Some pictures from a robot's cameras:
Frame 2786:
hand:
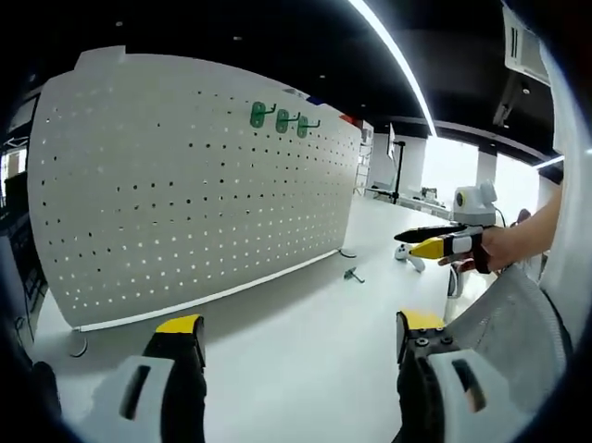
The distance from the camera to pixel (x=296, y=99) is 31.7cm.
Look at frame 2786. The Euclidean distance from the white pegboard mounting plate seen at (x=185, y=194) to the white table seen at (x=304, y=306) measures 27.3cm.
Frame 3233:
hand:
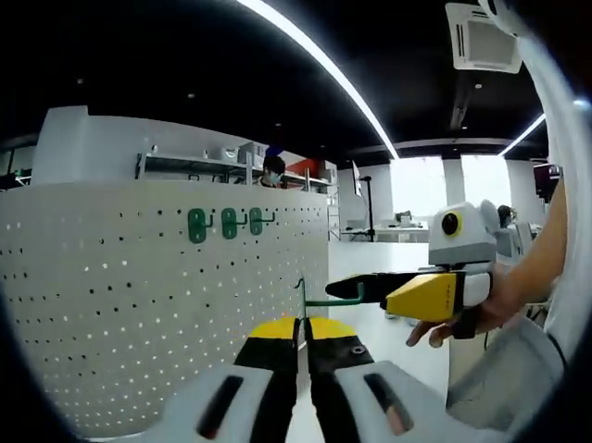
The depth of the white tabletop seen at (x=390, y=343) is 37.7cm.
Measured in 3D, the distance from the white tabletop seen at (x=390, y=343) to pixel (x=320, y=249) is 30.7cm.
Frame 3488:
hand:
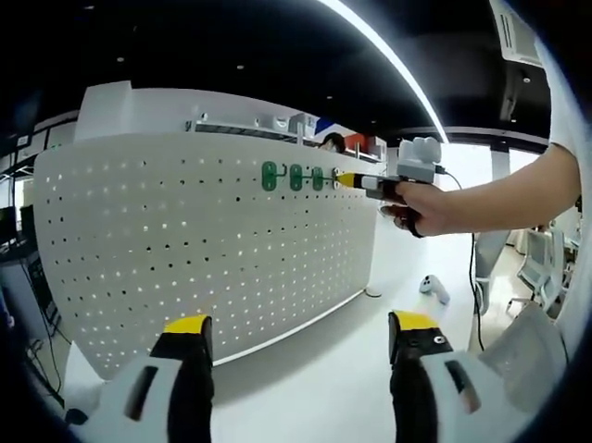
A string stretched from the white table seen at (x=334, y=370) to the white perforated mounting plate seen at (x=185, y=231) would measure 32.4cm.
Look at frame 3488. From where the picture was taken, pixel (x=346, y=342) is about 33.9cm away.
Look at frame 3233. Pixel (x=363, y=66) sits 187.3cm from the camera.
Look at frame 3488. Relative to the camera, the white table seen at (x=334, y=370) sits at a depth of 26.5cm.
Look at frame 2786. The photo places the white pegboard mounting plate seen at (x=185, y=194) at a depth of 23.8cm.
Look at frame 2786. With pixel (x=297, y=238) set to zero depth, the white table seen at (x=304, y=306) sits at -10.3cm.
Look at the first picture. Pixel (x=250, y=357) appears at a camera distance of 21.2cm.
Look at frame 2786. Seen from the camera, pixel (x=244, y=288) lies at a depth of 36.0cm.
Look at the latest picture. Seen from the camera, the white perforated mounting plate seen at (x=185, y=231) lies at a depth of 22.0cm.
